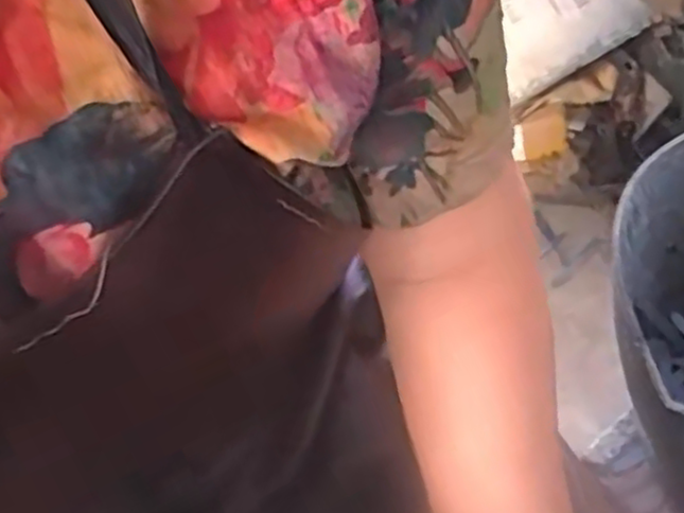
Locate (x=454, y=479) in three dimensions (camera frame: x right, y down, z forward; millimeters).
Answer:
(56, 111, 355)

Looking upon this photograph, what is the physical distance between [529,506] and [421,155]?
0.17 metres

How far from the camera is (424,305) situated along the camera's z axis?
36.4 cm

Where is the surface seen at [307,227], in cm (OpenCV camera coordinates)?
(-1.1, -1.0, 28.2)

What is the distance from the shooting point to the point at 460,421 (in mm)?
352

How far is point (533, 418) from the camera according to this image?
13.49 inches

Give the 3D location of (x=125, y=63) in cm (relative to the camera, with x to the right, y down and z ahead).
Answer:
(-5.8, -5.3, 22.7)

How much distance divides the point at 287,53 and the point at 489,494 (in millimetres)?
220

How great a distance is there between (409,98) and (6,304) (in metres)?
0.15

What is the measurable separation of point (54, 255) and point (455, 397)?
0.631 feet

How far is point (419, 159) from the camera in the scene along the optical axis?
307 mm

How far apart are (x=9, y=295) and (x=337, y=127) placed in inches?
4.36

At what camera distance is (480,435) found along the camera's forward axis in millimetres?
346

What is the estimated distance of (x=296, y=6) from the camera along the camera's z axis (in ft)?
0.77

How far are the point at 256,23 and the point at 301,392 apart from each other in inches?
8.09

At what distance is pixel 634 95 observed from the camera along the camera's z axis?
1.26 m

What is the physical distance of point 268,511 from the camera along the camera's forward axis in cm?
38.9

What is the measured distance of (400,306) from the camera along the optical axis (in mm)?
381
